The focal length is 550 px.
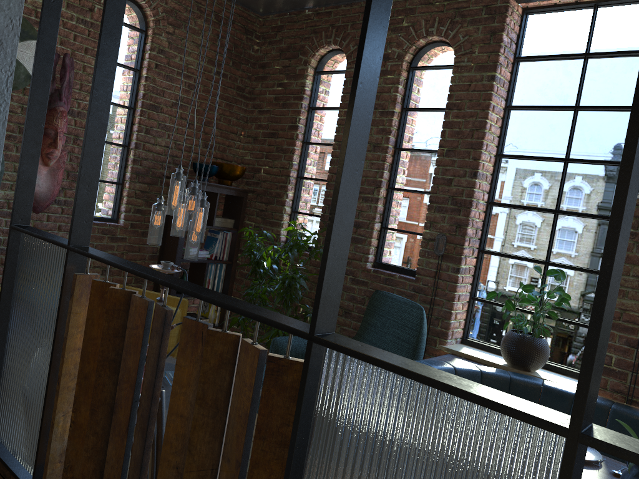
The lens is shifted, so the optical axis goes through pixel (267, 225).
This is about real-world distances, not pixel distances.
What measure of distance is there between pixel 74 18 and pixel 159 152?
1202mm

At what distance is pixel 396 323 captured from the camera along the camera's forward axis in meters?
3.67

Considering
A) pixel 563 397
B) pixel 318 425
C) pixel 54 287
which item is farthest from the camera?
pixel 563 397

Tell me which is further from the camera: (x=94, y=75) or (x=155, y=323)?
(x=94, y=75)

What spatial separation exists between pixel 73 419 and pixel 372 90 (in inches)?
37.2

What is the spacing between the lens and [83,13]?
13.0ft

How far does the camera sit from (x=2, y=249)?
149 inches

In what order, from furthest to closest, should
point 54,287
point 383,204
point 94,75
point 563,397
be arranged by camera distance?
point 383,204
point 563,397
point 54,287
point 94,75

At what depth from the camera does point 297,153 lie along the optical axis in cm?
485

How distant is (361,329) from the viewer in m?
4.00

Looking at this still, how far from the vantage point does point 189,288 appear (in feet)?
3.23

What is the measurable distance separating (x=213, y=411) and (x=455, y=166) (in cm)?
328

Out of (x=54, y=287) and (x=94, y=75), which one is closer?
(x=94, y=75)

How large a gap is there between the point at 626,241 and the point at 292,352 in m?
3.36

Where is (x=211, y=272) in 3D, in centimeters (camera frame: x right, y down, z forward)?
(-49, 41, 485)

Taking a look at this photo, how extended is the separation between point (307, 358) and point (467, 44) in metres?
3.60

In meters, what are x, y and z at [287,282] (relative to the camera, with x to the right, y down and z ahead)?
(0.15, 0.42, 4.03)

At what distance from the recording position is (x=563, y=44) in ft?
12.0

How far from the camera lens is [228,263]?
16.2 feet

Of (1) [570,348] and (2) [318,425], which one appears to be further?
(1) [570,348]

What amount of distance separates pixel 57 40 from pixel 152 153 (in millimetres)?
1127

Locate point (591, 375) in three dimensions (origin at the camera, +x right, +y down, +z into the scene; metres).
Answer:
(0.32, 0.15, 0.55)

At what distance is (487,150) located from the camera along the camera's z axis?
3752 millimetres
